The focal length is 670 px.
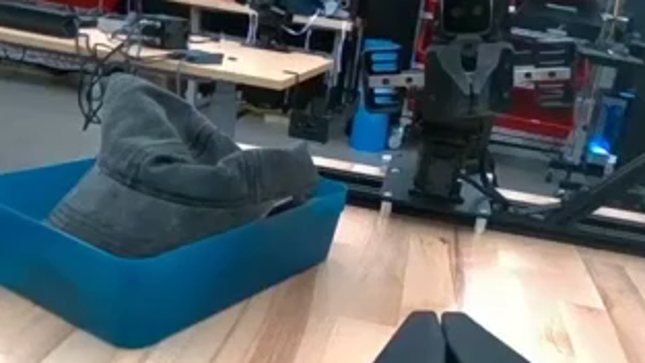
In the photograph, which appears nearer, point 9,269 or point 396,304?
point 9,269

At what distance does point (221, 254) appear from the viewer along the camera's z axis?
1.558ft

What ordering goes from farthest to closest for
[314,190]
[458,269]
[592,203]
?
[592,203], [458,269], [314,190]

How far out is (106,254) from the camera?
0.42 meters

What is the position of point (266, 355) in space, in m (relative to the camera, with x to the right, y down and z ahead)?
(-0.037, 0.118, 0.448)

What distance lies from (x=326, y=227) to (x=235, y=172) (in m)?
0.13

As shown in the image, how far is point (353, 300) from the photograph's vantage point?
21.49 inches

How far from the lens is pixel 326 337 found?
48.2 centimetres

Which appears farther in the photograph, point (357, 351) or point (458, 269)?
point (458, 269)

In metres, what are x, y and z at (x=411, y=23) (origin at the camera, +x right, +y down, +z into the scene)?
(0.662, -1.152, 4.955)

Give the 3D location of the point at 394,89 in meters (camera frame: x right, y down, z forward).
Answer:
(0.065, -0.080, 0.591)

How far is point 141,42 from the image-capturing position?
223.6cm

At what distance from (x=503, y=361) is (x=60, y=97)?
4722mm

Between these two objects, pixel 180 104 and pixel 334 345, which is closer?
pixel 334 345

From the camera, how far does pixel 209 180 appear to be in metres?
0.49

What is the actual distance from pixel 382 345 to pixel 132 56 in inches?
70.63

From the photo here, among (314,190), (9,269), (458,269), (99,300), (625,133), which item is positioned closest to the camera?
(99,300)

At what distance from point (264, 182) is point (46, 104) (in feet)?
13.65

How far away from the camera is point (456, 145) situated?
2.444 feet

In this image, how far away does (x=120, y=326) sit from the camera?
434 mm

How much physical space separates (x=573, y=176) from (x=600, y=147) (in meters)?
0.28

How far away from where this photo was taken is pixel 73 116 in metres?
4.08
